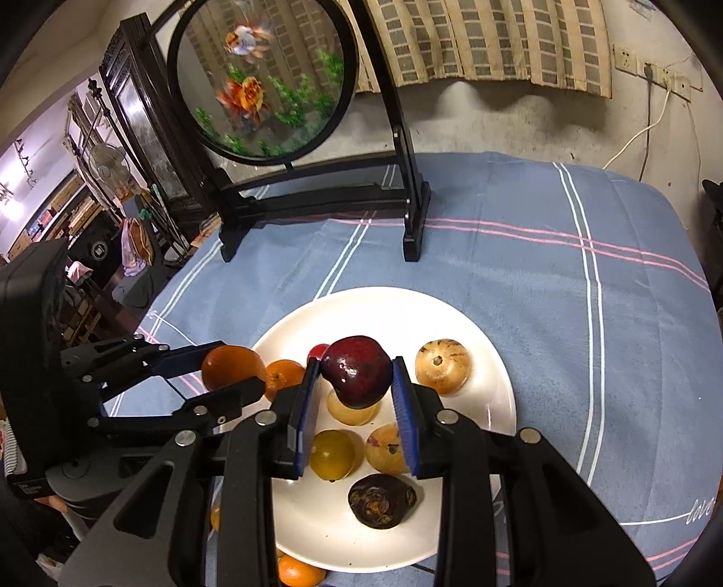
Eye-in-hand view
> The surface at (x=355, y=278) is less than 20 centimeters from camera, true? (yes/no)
no
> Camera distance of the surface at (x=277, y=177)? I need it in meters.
0.380 meters
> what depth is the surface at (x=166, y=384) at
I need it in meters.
0.316 meters
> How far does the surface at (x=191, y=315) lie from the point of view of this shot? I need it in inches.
15.6 inches
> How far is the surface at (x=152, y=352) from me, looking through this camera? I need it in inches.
5.6 inches
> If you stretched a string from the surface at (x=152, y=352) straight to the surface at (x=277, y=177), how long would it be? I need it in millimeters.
320 millimeters
